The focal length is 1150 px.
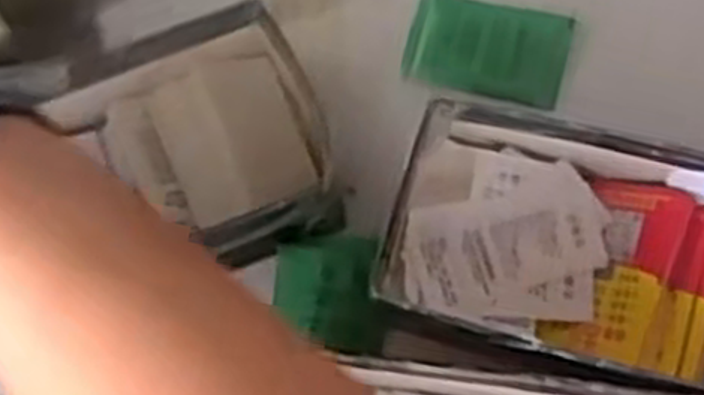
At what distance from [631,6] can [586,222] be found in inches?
5.49

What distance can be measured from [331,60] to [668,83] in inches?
6.98

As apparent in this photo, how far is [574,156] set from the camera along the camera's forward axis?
554 mm

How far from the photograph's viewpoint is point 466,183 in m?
0.550

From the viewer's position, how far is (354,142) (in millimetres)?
599

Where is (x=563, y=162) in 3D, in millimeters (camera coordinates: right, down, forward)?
(104, -17, 558)

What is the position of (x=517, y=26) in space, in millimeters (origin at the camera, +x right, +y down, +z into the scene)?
(87, -90, 602)

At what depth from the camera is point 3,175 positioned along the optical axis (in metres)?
0.372

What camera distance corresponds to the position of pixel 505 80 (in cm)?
60.1

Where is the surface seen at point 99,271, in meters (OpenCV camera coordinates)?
(-0.074, 0.022, 0.348)

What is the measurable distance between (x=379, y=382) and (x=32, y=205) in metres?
0.217

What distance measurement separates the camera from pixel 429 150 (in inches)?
21.30

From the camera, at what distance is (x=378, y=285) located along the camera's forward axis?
0.512m

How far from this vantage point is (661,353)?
51.5cm

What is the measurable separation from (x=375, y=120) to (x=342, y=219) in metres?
0.058

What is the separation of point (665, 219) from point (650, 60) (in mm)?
106

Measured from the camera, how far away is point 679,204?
1.767ft
